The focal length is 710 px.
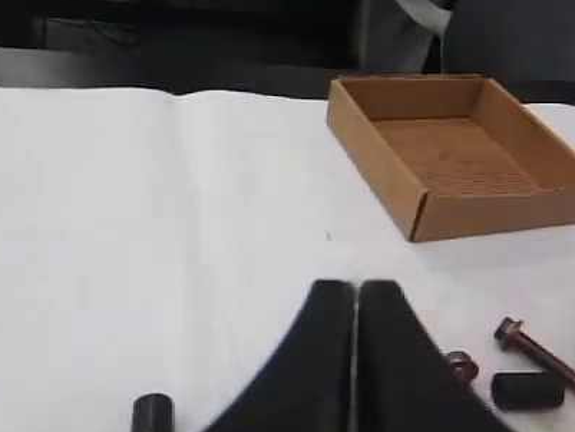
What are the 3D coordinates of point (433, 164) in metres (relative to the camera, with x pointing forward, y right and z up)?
(0.533, 0.112, 0.039)

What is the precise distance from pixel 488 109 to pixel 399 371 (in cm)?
53.0

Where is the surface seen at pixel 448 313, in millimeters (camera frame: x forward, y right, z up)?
(408, 92, -56)

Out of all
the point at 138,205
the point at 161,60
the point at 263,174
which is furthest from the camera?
the point at 161,60

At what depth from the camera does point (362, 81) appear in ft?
1.811

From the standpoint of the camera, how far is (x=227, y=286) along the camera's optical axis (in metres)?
0.396

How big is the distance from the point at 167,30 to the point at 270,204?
189.0cm

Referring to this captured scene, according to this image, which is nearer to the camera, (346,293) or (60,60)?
(346,293)

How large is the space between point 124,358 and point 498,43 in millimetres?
991

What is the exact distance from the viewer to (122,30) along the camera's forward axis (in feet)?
7.150

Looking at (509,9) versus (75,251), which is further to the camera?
(509,9)

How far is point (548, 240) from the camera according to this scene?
1.581 feet

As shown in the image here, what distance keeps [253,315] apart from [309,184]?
129 millimetres

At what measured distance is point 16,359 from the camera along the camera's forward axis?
13.39 inches

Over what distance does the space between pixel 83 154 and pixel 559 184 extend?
336mm

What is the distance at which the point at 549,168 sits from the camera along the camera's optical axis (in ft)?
1.714

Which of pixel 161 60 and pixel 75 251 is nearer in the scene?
pixel 75 251

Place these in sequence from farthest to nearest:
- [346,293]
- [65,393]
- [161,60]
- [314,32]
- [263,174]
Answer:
[314,32] > [161,60] > [263,174] > [65,393] > [346,293]

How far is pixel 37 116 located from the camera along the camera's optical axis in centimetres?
49.4

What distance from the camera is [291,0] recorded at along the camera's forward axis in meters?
2.595

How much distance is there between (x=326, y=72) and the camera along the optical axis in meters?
0.636

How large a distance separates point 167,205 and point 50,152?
0.087 m

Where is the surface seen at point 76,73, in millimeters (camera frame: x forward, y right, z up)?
(550, -160, 109)
